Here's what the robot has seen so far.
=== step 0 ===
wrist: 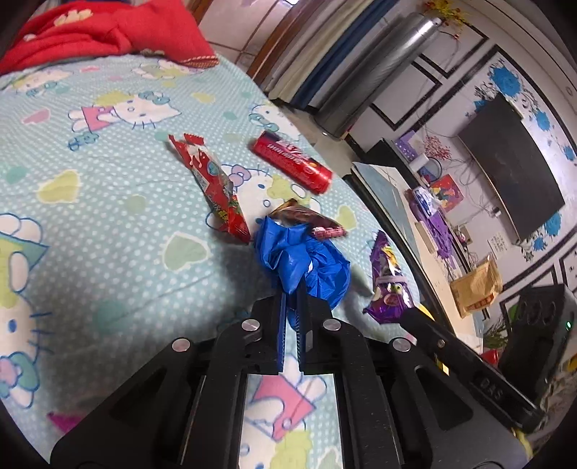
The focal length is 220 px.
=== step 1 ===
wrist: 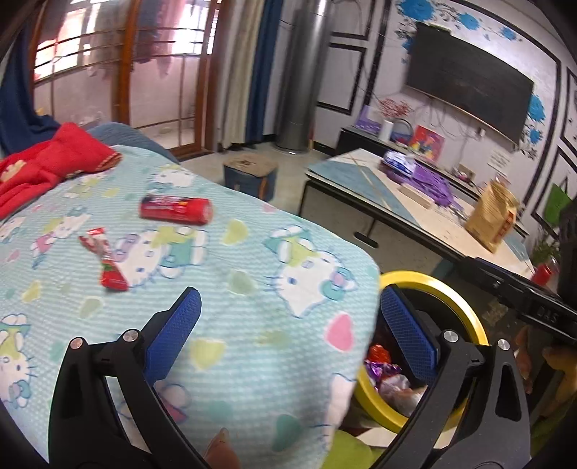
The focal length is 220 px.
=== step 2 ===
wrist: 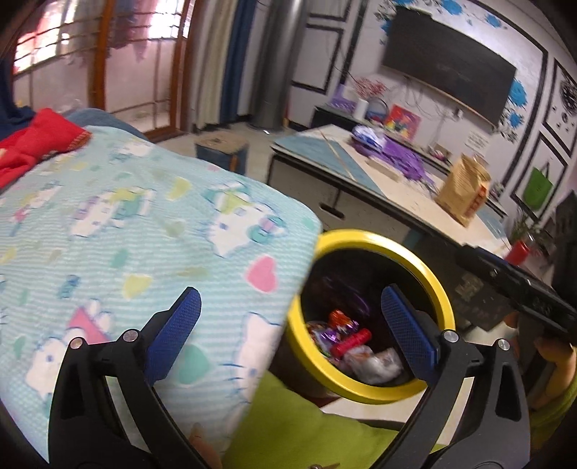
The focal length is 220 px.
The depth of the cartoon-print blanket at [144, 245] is 7 inches.
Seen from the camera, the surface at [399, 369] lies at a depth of 10 inches.
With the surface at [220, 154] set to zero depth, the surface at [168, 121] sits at 23 inches.
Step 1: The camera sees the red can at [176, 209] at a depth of 10 inches.
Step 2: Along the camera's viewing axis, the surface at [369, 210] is 29 inches out.
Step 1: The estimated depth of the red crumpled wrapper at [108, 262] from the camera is 6 inches.
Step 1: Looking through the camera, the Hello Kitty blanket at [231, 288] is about 8 inches away.
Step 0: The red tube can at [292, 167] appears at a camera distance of 9 inches.
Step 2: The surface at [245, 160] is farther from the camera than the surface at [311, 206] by 18 inches.
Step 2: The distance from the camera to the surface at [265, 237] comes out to 9 inches.
